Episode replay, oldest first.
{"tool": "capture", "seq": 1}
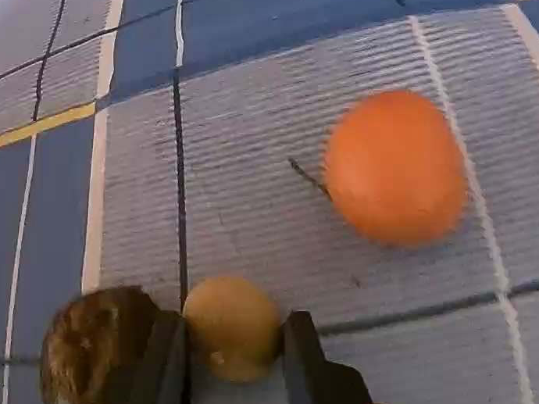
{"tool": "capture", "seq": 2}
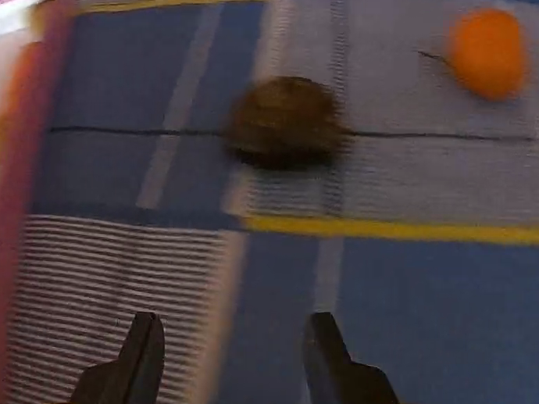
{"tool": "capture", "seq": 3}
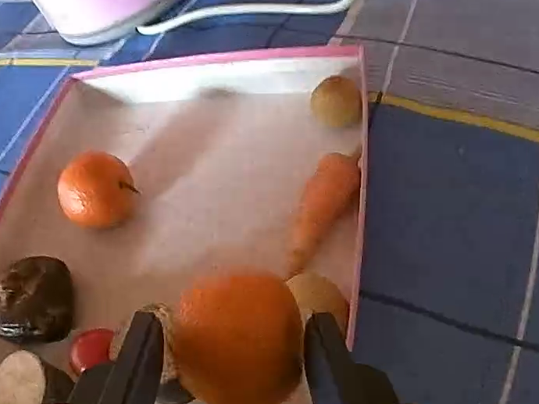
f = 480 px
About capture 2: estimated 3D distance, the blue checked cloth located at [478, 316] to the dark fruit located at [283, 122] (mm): 101
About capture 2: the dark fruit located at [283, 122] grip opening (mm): 46
